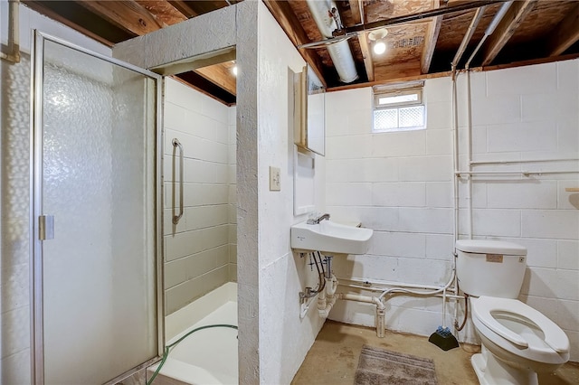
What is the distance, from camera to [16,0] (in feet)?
3.74

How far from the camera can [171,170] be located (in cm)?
215

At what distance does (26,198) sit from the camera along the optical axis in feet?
4.08

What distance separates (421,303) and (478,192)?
100 centimetres

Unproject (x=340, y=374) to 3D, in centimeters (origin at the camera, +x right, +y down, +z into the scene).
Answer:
(34, 119, 168)

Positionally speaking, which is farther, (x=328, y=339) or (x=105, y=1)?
(x=328, y=339)

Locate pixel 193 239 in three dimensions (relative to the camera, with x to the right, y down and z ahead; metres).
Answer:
(-0.88, 0.43, 2.34)

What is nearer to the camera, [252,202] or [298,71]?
[252,202]

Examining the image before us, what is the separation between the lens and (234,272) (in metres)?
2.81

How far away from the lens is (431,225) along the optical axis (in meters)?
2.11

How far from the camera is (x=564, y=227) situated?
5.98 ft

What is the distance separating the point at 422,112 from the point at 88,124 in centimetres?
235

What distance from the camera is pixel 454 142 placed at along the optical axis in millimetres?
2037

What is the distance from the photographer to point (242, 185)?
1292 mm

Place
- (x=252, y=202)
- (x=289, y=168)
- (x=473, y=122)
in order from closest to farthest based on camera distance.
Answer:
(x=252, y=202) → (x=289, y=168) → (x=473, y=122)

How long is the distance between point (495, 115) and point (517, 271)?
1147mm

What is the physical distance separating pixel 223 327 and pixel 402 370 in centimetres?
142

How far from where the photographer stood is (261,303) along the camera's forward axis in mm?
1270

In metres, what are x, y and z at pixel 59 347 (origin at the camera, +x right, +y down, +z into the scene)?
(-1.08, 0.73, 1.21)

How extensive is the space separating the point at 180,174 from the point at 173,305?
1.08 meters

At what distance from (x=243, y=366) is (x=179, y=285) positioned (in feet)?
3.74

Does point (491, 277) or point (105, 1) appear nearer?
point (105, 1)

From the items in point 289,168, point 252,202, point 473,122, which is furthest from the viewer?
point 473,122
